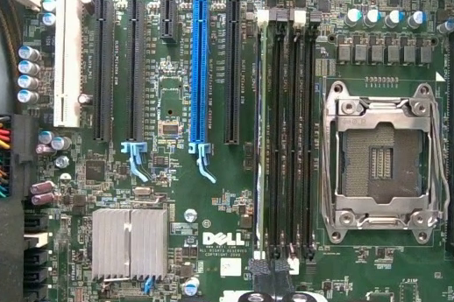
Ignoring horizontal offset, is the motherboard near (295,98) down or up from the heatsink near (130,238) in the frame?
a. up b. down
a.
To bring the motherboard near (295,98) to the heatsink, should the robot move it toward the left or the right side of the image?
a. right b. left
b.
Is the heatsink less wide than 0.09 metres?
a. Yes b. No
a.
